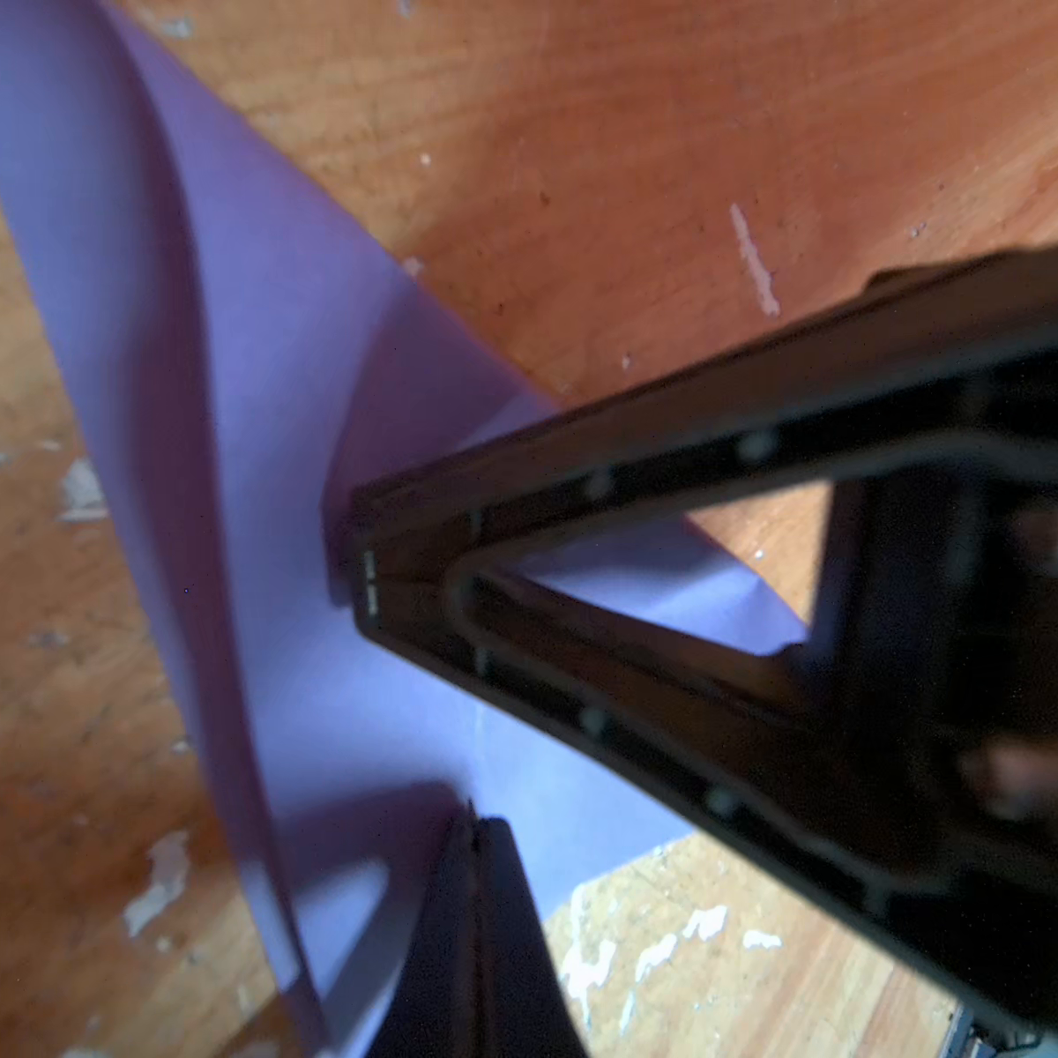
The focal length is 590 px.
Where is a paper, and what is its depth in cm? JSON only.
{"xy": [262, 383], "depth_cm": 7.7}
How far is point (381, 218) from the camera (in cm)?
8.5
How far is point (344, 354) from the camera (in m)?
0.083
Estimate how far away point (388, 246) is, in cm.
8.6
